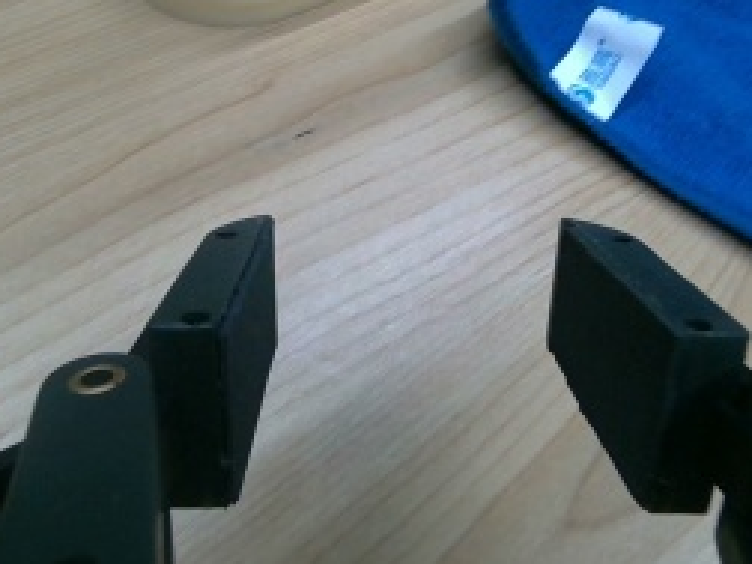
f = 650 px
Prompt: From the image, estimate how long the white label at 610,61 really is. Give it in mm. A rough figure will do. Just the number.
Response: 28

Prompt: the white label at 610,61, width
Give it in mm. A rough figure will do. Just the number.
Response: 19

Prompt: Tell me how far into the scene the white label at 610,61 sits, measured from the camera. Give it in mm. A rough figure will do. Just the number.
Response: 181

